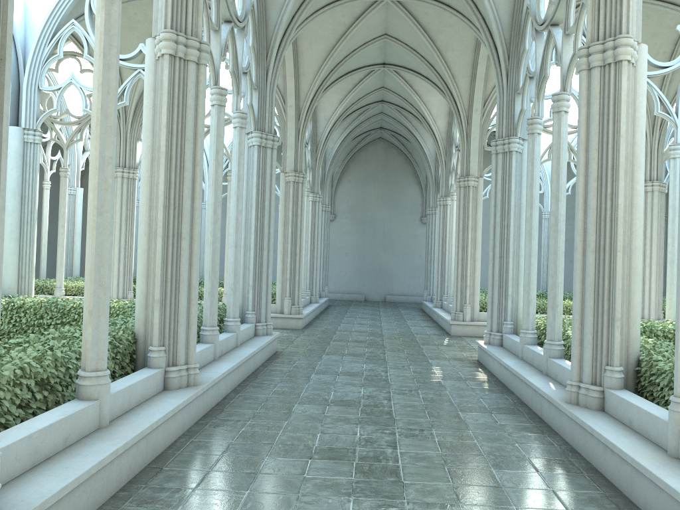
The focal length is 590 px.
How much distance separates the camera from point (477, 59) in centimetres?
1436

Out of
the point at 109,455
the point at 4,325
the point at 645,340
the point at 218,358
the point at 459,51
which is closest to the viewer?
the point at 109,455

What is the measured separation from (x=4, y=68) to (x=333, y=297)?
2527 cm

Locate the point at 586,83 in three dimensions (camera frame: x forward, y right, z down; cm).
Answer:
(611, 255, -178)

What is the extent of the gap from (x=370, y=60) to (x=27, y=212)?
10.2 m

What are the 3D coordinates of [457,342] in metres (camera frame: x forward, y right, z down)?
(13.61, 2.73, 2.02)

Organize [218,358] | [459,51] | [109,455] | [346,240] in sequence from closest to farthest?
1. [109,455]
2. [218,358]
3. [459,51]
4. [346,240]

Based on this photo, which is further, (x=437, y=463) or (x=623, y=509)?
(x=437, y=463)

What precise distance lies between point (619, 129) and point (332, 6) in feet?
26.1

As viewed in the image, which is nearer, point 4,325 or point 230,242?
point 230,242

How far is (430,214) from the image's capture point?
23311 mm

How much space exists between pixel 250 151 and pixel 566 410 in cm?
721

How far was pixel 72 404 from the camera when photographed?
4462mm

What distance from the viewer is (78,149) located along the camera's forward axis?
825 inches

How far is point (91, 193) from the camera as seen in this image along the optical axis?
4696 millimetres

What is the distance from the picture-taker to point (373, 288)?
2803cm

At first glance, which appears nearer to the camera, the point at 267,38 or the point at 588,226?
the point at 588,226

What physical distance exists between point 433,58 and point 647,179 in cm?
624

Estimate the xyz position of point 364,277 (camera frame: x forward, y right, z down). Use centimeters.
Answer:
(2806, 116, 109)

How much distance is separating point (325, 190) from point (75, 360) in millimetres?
18939

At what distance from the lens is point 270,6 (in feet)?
34.5

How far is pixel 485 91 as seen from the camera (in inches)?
586

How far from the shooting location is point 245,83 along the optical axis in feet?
32.1
